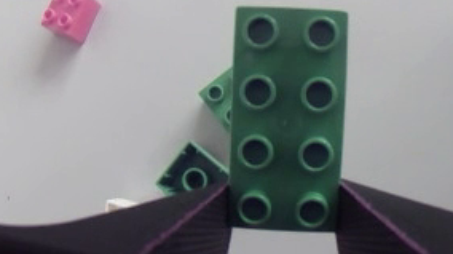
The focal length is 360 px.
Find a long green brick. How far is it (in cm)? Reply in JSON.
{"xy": [289, 120], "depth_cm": 9.5}
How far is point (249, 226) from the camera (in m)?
0.095
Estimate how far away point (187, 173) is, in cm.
18.5
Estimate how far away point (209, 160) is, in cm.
18.5
